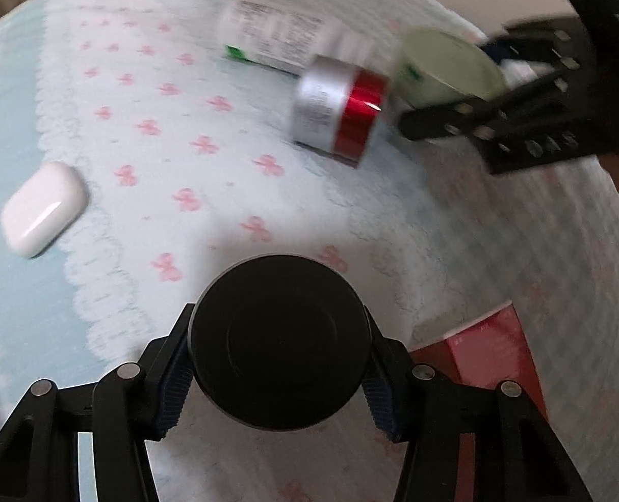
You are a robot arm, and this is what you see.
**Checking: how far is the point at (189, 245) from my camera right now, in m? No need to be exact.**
0.16 m.

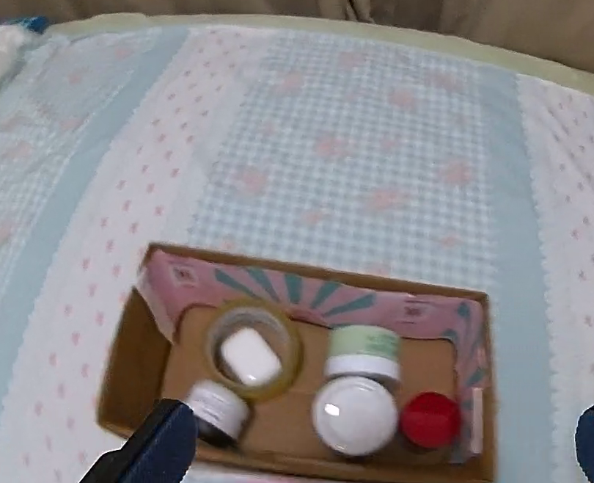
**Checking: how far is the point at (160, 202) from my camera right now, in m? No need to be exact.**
0.59 m.

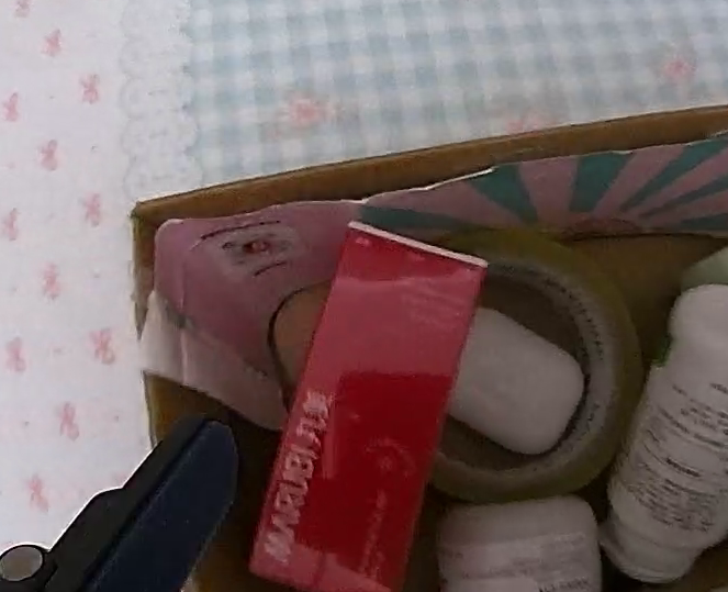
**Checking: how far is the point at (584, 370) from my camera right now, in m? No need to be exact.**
0.24 m.

